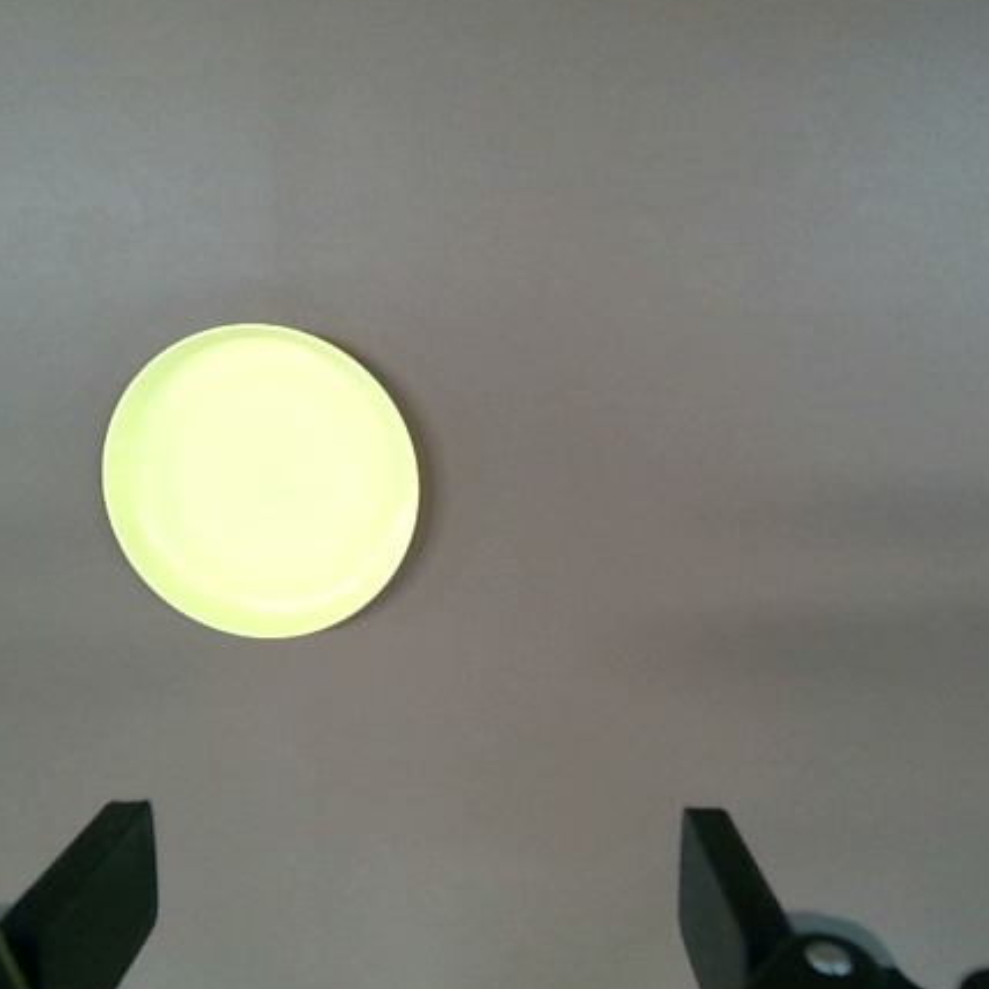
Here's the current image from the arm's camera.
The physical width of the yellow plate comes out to 18.5 cm.
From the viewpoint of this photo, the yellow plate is 52.9 cm away.
